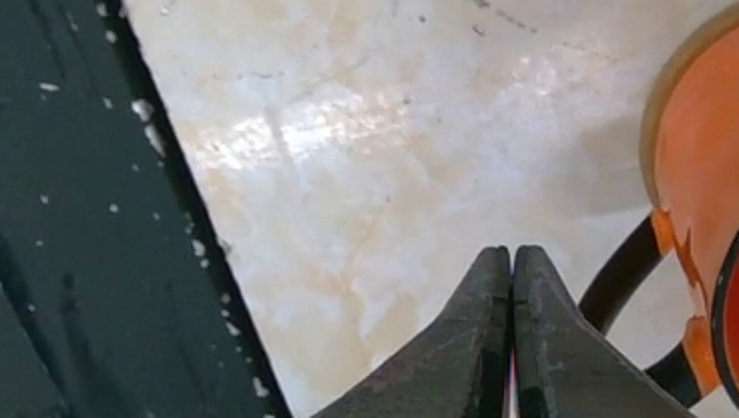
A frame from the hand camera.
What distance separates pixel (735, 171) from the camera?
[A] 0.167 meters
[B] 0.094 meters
A

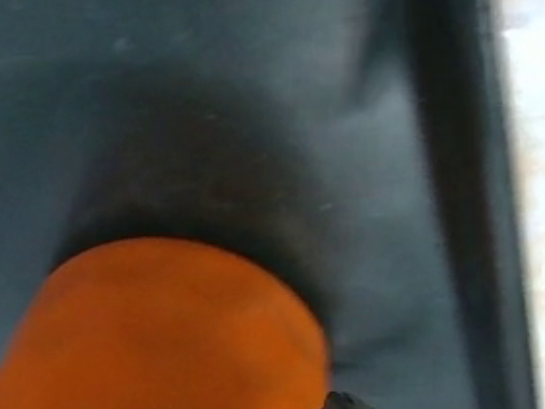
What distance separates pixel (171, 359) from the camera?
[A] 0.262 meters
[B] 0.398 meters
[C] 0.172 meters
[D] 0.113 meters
C

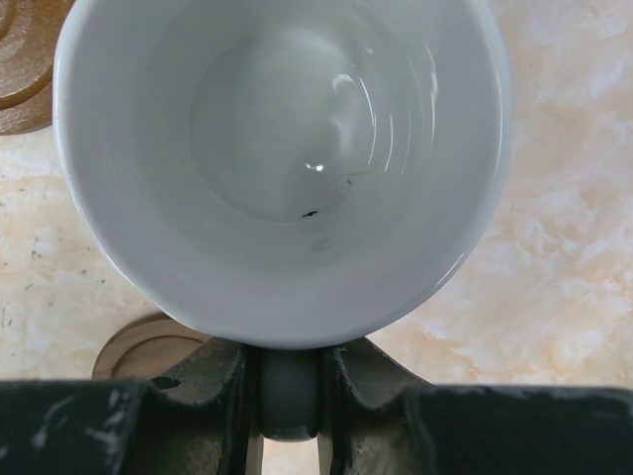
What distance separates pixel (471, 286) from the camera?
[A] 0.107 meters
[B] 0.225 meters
B

